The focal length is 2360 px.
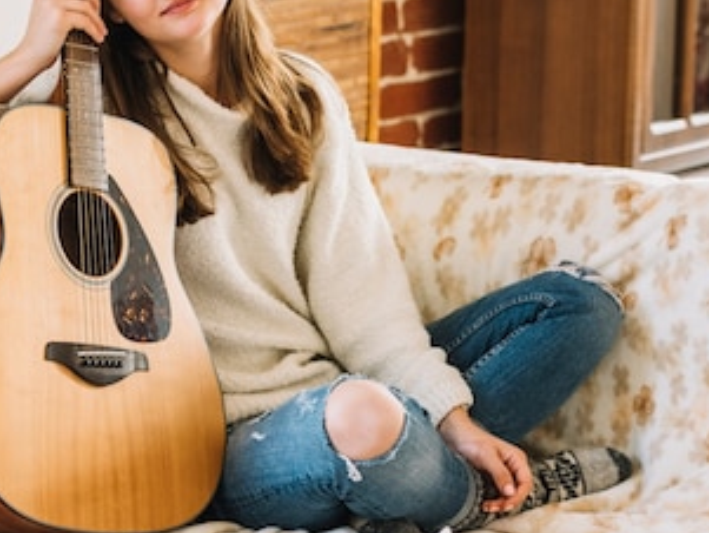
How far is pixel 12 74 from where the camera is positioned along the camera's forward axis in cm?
266

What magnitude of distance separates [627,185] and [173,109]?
59 cm

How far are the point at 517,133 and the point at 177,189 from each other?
1.22m

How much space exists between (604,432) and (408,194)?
420 mm

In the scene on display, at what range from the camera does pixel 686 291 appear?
288cm

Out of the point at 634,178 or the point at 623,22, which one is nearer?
the point at 634,178

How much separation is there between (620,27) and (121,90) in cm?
118

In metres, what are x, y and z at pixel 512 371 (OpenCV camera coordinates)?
(0.19, 0.13, 2.83)

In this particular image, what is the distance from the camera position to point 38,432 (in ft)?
8.31

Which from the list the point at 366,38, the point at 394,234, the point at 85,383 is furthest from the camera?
the point at 366,38

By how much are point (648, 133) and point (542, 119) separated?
0.18 meters

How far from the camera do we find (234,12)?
2.85 metres

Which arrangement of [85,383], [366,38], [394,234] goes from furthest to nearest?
[366,38]
[394,234]
[85,383]

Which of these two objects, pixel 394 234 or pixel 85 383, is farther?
pixel 394 234

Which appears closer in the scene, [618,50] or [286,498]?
[286,498]

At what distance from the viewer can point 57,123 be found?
2617 mm

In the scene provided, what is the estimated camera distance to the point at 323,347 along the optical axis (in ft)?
9.41

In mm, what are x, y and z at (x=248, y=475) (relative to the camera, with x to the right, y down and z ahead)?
(-119, 234, 2665)

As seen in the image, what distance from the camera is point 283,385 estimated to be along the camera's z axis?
2.81 metres

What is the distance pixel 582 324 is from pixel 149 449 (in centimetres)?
56

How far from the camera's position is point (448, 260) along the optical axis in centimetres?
306

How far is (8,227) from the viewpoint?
2551mm

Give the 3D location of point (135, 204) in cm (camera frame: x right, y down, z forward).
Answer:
(-25, -7, 267)
